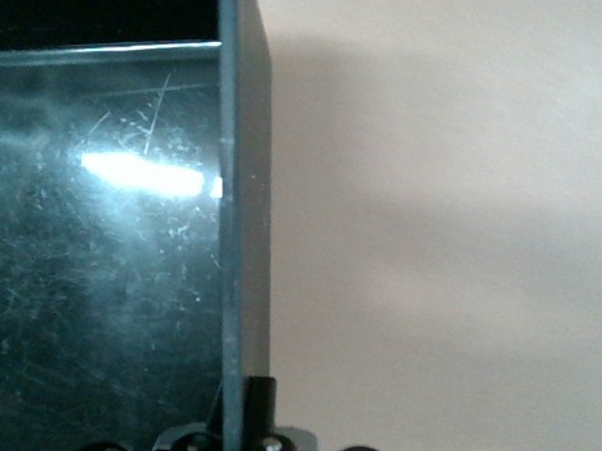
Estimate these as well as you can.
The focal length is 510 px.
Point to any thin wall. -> (243,198)
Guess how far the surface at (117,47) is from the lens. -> About 206 millimeters from the camera.
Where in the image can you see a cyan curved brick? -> I don't see any cyan curved brick in this image.
